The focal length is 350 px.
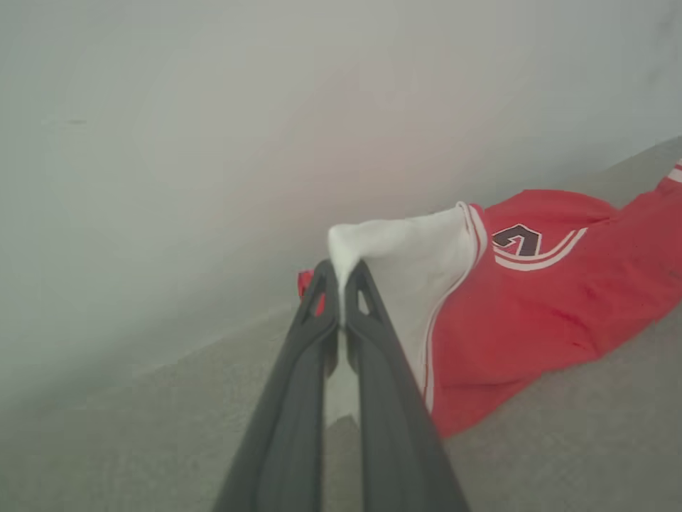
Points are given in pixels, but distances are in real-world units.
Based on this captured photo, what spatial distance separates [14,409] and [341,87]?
1.814 ft

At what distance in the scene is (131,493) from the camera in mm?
228

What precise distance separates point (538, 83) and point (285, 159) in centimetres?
34.1

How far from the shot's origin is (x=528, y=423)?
21.8cm

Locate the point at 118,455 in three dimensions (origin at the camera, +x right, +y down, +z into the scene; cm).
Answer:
(-15.9, 14.3, 25.2)

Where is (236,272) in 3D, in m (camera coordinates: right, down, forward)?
(-0.127, 0.020, 0.428)

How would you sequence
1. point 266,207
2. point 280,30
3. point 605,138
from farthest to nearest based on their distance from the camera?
point 605,138 → point 266,207 → point 280,30

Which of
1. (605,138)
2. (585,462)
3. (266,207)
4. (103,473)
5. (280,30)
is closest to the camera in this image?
(585,462)

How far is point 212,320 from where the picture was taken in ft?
1.493

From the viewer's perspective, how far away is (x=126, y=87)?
290mm

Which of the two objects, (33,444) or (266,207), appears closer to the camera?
(33,444)

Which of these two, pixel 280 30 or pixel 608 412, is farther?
pixel 280 30

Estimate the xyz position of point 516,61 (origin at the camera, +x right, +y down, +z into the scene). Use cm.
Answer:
(21.2, -23.6, 39.5)

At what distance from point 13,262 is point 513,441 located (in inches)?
17.95

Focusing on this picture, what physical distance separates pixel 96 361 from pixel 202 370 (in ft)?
0.732

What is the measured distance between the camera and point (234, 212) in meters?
0.383

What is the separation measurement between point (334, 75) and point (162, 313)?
33.6cm

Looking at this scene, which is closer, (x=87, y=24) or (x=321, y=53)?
(x=87, y=24)

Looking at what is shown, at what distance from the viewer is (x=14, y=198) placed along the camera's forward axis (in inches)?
12.09

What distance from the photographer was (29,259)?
1.117 ft

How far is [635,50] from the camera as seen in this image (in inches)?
17.52

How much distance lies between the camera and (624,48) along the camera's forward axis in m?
0.437

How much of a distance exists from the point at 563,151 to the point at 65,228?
0.643 metres
